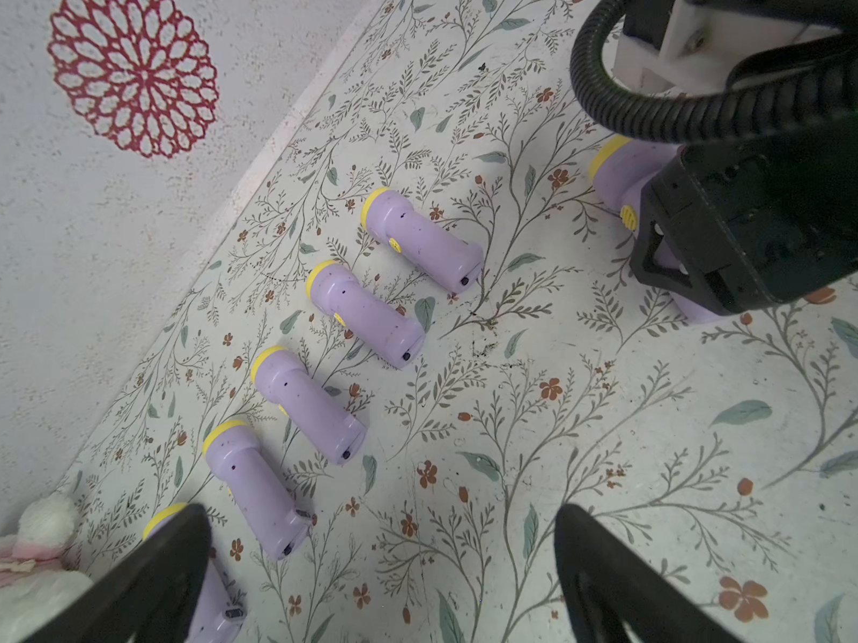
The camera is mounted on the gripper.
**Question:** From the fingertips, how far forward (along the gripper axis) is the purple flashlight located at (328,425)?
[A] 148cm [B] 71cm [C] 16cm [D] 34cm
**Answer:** C

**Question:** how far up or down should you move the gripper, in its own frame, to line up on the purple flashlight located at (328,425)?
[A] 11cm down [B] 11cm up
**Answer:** A

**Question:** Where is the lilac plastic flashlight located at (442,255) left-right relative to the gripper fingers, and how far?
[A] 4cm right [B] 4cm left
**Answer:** A

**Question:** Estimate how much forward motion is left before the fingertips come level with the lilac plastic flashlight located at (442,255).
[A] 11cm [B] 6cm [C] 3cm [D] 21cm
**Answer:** D

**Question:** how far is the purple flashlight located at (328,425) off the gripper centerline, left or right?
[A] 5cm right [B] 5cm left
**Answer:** B

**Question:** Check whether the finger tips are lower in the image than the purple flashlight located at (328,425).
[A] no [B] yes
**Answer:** B

